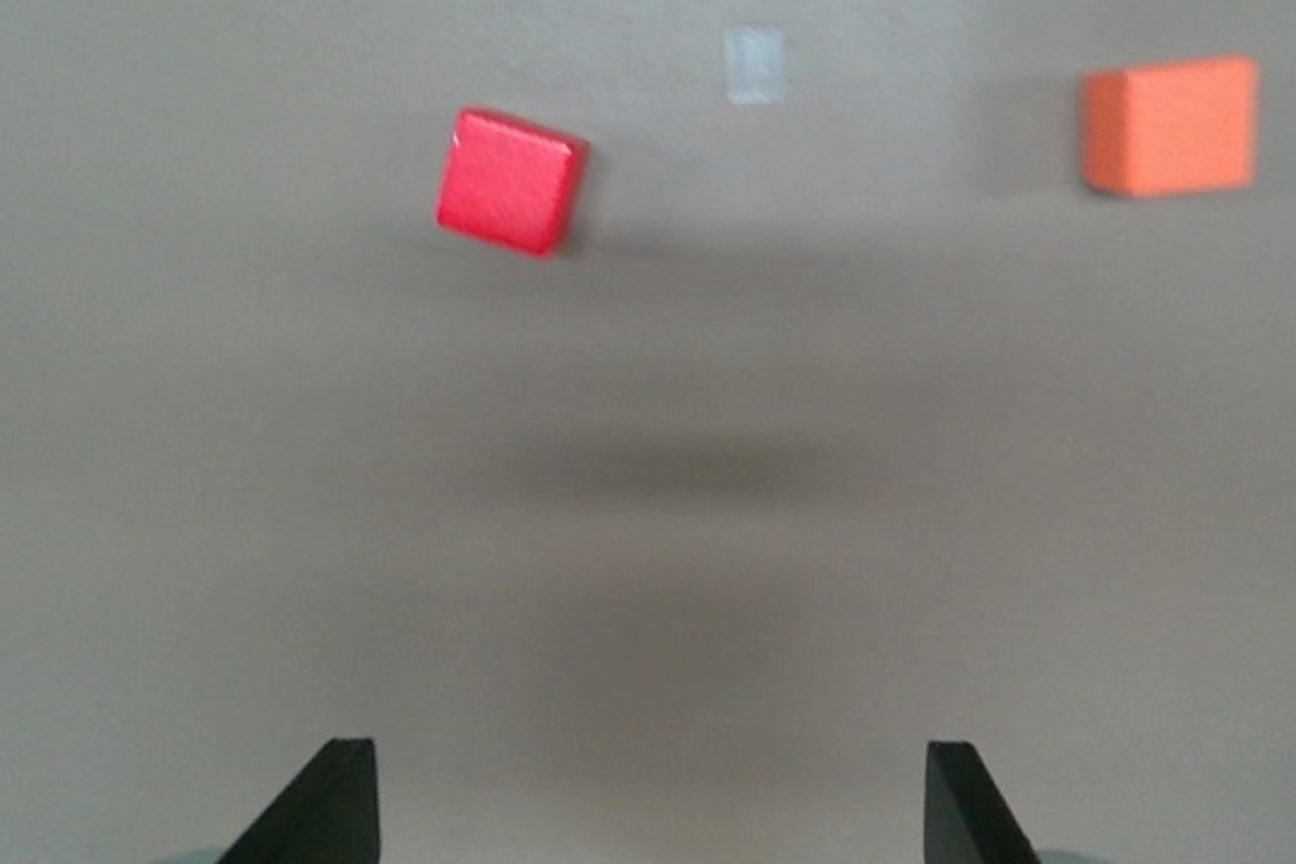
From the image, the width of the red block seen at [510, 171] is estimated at 5 cm.
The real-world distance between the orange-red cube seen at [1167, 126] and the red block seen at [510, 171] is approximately 27 cm.
